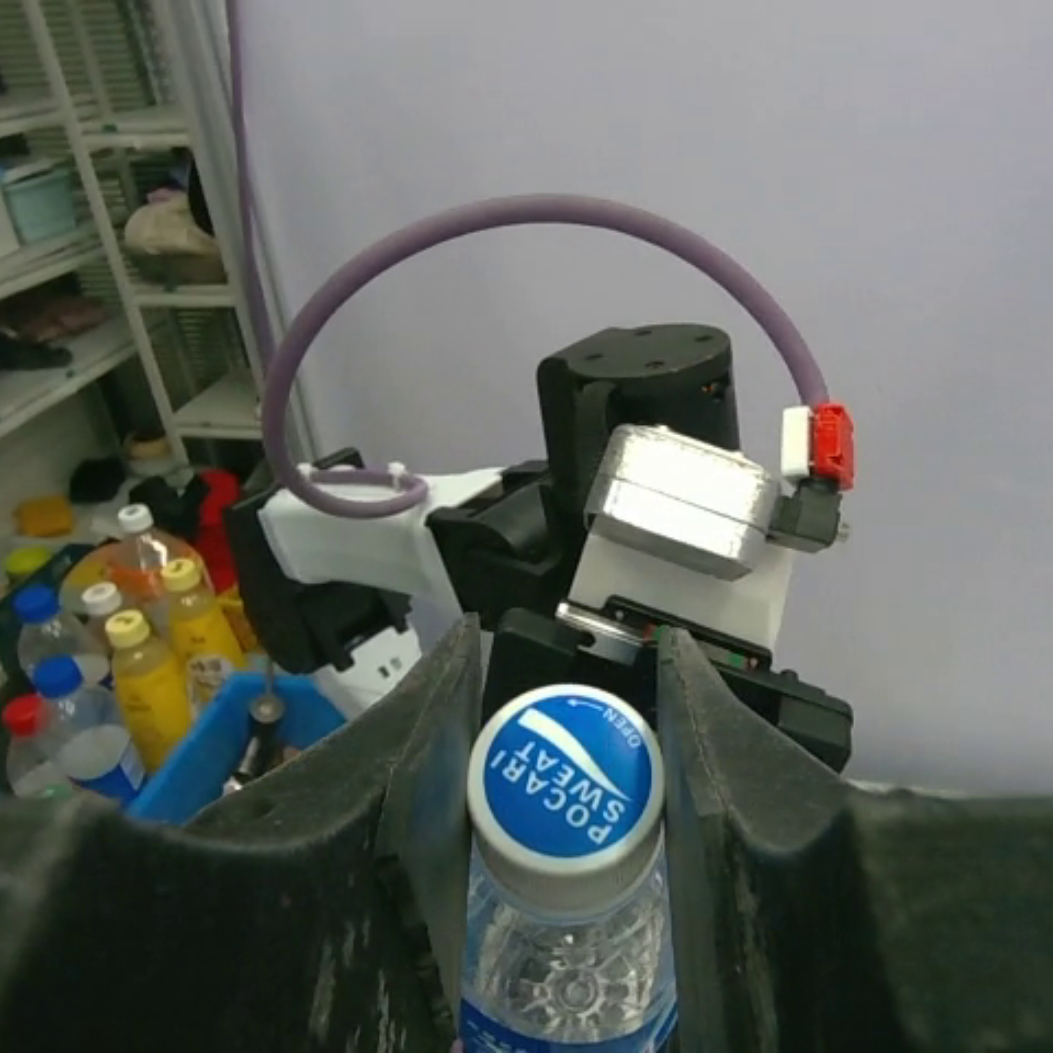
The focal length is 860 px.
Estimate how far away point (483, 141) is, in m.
0.606
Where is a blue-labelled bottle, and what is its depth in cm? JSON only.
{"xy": [567, 970], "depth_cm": 13.6}
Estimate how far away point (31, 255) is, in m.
2.108
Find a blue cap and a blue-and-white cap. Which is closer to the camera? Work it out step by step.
Blue cap: at (60, 674), depth ~ 67.6 cm
Blue-and-white cap: at (567, 795), depth ~ 11.1 cm
Compare the depths: 11.1 < 67.6
Answer: blue-and-white cap
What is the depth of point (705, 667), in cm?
11.7
